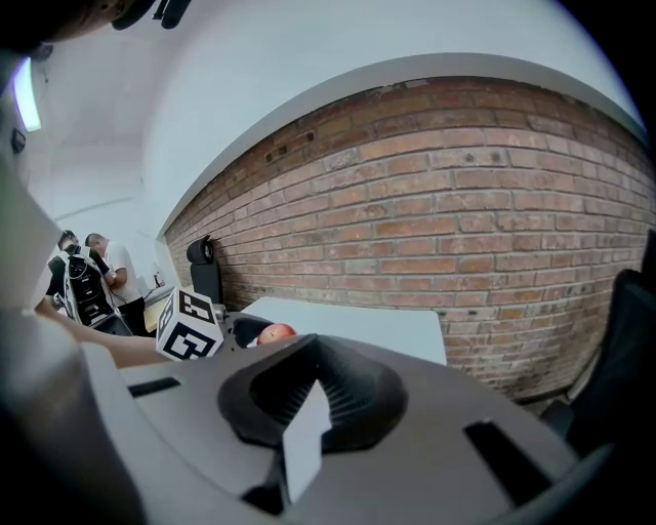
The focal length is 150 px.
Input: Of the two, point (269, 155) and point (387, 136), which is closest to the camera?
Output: point (387, 136)
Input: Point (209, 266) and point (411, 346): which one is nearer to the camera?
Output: point (411, 346)
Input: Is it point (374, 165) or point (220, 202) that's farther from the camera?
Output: point (220, 202)
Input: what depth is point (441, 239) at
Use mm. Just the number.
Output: 369
